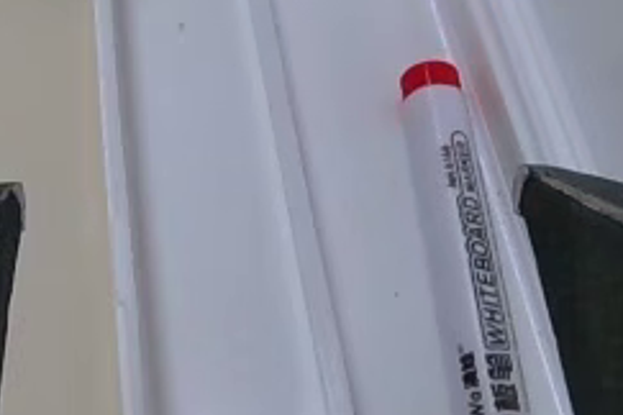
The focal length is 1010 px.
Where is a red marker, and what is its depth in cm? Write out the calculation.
Position in the image: (478, 324)
Endpoints: (449, 399), (525, 385)
Size in the image = √((525 − 449)² + (399 − 385)²) = 77 px
True size ≈ 1.3 cm
Depth = focal length × true size ÷ size in the image = 1010 × 1.3 ÷ 77 = 17.1 cm
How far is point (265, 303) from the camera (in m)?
0.20
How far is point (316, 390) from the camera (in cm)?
18.8
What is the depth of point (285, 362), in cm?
19.1
